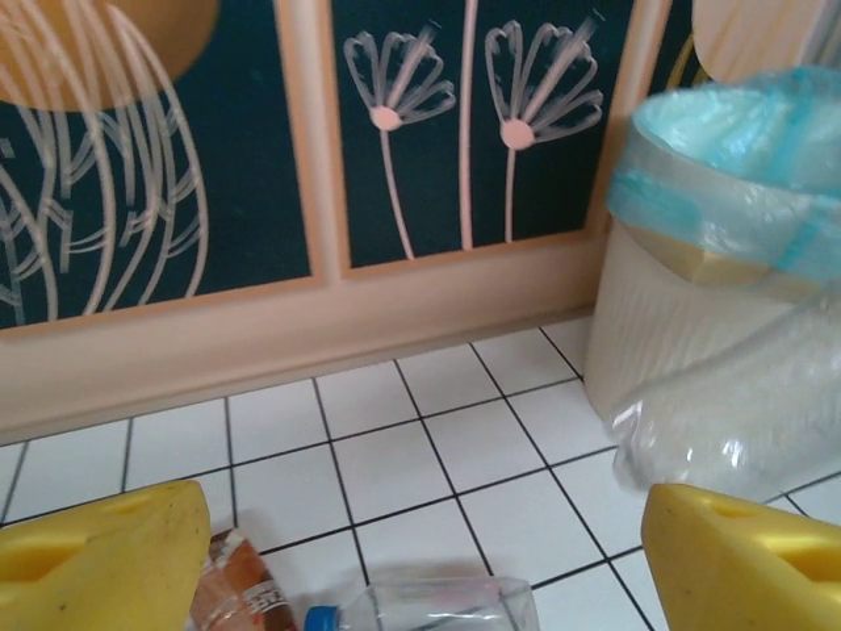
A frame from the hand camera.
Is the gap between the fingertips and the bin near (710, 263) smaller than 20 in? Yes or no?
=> yes
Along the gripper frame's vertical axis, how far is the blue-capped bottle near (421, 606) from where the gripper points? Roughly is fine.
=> down by 32 cm
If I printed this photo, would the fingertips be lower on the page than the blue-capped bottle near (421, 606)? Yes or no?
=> no
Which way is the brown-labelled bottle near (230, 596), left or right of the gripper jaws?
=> left
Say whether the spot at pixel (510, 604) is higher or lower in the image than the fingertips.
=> lower
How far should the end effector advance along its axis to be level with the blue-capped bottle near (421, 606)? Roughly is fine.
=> 20 cm
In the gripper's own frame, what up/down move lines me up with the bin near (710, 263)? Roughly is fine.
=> down by 5 cm
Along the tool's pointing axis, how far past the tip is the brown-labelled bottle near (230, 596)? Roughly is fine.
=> 17 cm
